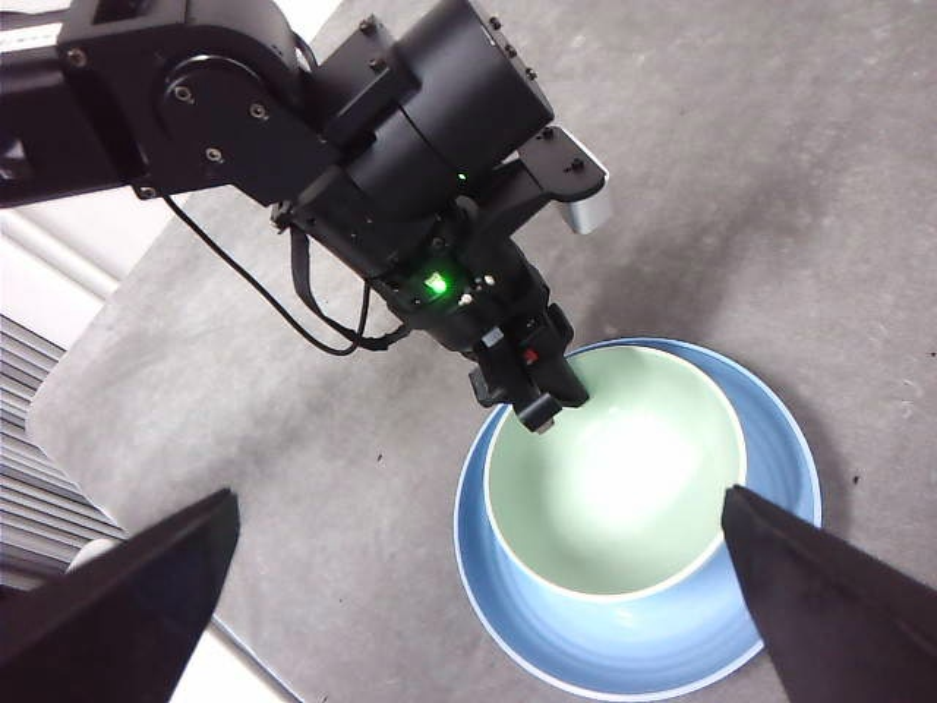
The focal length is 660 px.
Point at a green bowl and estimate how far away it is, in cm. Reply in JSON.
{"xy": [603, 504], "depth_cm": 38.0}
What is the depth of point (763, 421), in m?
0.350
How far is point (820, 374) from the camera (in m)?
0.367
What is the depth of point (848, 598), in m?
0.086
